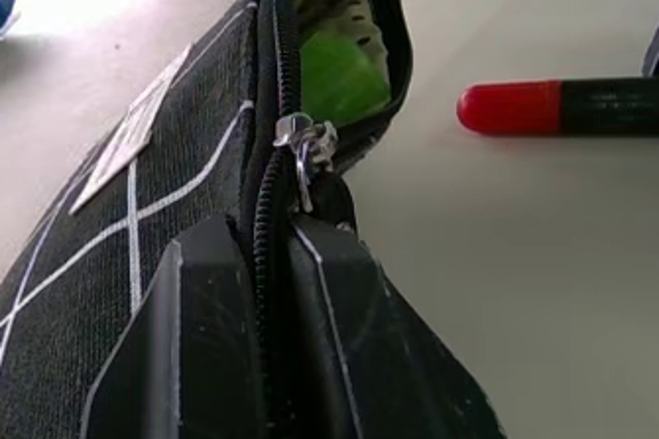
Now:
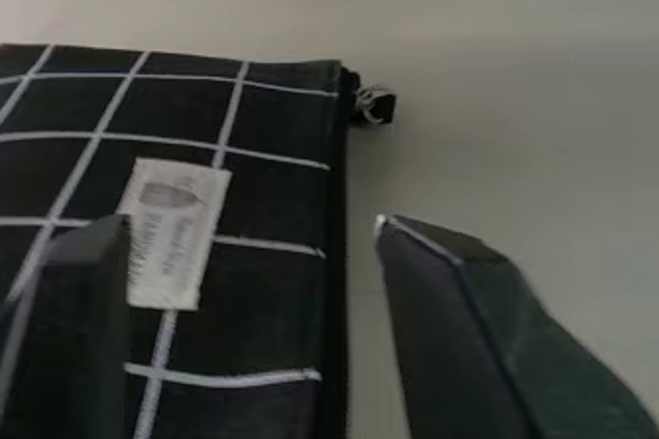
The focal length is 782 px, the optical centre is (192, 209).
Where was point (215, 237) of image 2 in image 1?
moved
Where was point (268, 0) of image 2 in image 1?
out of view
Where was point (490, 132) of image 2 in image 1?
out of view
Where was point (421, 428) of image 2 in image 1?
on the gripper
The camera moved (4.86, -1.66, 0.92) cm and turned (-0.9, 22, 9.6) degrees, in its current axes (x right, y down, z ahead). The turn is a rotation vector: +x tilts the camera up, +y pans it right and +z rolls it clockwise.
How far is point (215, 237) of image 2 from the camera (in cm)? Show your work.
In image 1: it moved, so can't triangulate
Depth by eye ~ 19.1 cm
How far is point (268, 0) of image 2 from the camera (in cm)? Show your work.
In image 1: out of view, so can't triangulate
Depth by eye ~ 36.2 cm
